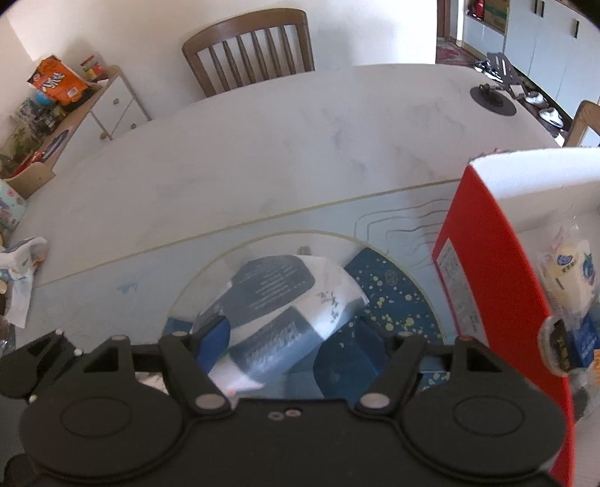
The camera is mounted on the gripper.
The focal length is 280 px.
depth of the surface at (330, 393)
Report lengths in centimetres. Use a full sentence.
Seen from the camera, the surface at (330, 393) lies at a depth of 18.8 centimetres.

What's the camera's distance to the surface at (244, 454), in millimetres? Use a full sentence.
Seen from the camera, the surface at (244, 454) lies at a depth of 42 millimetres.

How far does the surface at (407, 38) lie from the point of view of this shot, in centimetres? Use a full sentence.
Measured from the camera, the surface at (407, 38) is 81.9 centimetres away.

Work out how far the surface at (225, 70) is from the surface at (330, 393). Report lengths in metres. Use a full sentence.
The surface at (225, 70) and the surface at (330, 393) sit about 1.119 metres from each other.

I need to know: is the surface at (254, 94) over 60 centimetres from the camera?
nope

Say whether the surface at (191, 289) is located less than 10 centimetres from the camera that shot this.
nope

